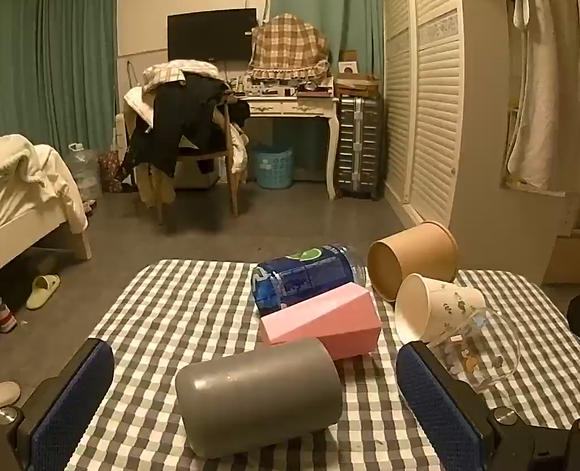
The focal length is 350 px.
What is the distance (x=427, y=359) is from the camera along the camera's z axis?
0.318 feet

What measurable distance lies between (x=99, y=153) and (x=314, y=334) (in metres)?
2.98

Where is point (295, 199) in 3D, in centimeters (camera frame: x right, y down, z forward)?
(4.1, -25.3, 245.1)

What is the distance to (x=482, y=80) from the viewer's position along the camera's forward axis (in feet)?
3.48

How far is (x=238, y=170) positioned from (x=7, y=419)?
1.96 meters

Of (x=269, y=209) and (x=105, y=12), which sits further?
(x=105, y=12)

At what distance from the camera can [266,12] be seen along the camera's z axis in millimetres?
2377

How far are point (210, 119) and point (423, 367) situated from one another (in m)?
1.60

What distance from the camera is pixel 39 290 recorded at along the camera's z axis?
1204 mm

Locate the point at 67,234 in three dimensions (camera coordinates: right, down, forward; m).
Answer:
(-1.096, -0.012, 1.464)

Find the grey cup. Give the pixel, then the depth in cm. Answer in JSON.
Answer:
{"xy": [259, 399], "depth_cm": 19.7}

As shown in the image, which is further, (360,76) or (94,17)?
(94,17)

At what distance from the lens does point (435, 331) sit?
298 millimetres

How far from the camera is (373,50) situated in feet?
7.95

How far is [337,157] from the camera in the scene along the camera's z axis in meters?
2.41

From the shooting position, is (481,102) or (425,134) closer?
(481,102)

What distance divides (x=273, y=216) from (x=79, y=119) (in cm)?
235.3

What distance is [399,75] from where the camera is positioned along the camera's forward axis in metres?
2.10
